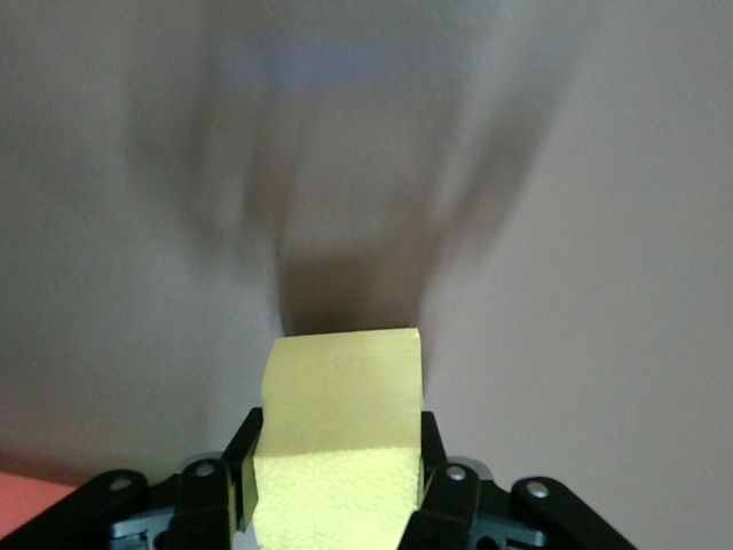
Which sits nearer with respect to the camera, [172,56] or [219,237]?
[172,56]

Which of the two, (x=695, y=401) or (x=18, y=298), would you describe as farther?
(x=695, y=401)

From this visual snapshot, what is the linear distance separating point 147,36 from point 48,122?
4.8 centimetres

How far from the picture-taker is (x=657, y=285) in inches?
7.30

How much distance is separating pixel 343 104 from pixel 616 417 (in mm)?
197

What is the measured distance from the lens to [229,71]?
0.147m

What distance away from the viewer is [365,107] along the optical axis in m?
0.152

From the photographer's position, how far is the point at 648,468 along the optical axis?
237 mm

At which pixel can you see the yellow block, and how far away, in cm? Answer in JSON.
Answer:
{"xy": [337, 441], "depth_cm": 13.3}

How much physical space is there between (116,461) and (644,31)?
0.297m

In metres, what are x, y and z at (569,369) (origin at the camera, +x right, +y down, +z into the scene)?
(0.093, 0.042, 0.206)

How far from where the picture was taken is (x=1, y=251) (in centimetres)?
17.6

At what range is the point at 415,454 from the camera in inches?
5.13

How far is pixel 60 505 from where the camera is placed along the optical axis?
101mm

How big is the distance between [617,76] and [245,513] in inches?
7.27

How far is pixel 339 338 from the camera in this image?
17.4cm

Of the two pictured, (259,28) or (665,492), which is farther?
(665,492)

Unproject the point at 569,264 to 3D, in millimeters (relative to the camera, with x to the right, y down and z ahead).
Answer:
(82, -6, 181)
